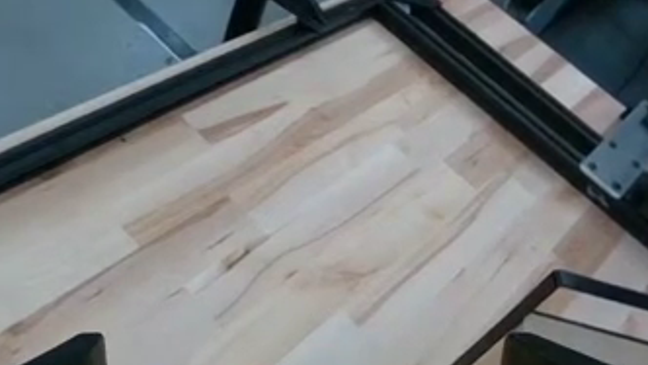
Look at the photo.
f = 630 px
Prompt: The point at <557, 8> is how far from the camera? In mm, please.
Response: 2206mm

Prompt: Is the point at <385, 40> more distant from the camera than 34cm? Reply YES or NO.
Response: YES

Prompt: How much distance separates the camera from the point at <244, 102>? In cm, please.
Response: 60.5cm

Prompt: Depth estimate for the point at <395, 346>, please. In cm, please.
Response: 49.5cm

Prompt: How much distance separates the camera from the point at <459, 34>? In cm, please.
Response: 77.7cm

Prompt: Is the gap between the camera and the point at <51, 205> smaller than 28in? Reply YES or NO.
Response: YES

